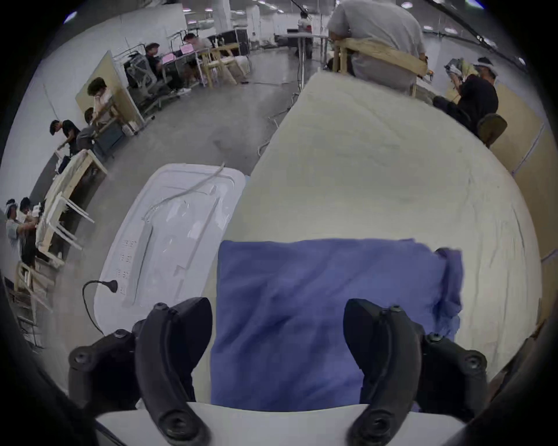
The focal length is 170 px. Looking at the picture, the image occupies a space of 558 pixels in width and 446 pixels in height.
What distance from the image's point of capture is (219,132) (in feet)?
3.800

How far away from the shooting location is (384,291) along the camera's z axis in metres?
0.150

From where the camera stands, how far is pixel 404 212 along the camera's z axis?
0.203 metres

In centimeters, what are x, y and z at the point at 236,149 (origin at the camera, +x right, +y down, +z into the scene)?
(-28.8, -50.5, 102.5)

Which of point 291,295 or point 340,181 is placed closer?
point 291,295

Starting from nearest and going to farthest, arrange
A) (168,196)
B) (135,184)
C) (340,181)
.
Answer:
(340,181)
(168,196)
(135,184)

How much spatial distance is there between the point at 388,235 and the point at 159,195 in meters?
0.587

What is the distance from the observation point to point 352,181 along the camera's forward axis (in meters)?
0.229

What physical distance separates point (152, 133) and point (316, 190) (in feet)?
7.184

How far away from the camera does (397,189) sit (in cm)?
22.1

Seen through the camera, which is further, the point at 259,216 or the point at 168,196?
the point at 168,196

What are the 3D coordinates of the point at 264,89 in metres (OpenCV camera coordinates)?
(-0.188, -1.695, 1.627)

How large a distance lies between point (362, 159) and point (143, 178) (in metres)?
1.467

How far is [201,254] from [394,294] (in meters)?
0.353

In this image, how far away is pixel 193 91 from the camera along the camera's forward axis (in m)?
2.019

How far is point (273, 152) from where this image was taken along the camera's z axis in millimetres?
261

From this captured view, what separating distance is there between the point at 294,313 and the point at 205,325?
92 millimetres

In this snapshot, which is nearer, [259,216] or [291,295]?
[291,295]

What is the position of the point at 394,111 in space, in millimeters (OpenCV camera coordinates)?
(373, -363, 365)

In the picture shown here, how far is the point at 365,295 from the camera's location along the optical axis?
15.0cm

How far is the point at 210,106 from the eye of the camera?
1480 millimetres

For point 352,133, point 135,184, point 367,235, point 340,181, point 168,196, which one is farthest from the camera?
point 135,184

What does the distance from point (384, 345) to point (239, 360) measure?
5.30 inches
